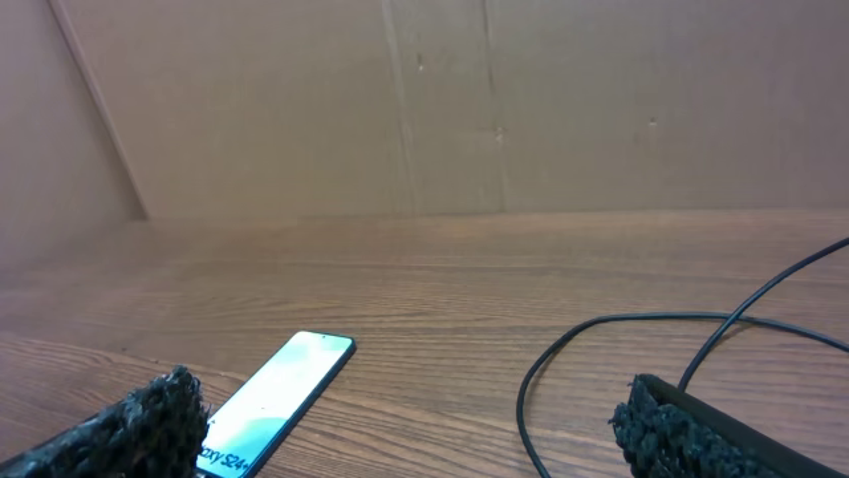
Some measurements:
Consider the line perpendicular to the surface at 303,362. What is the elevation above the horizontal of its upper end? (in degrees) 88 deg
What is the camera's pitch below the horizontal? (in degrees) 25 deg
